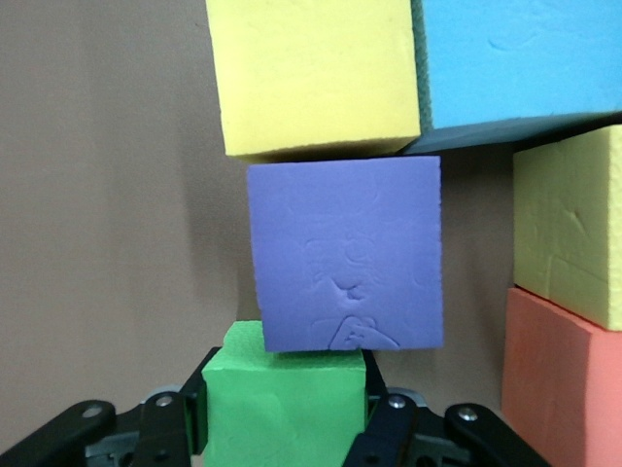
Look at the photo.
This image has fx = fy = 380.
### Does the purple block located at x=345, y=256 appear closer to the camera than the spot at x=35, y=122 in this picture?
yes

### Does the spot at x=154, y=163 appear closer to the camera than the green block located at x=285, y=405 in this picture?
no

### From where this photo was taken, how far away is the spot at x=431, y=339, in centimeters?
about 11.9 centimeters

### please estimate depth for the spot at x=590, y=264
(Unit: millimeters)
about 119 millimeters

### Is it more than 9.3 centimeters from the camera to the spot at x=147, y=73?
yes

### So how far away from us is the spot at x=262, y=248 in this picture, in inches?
about 4.7 inches

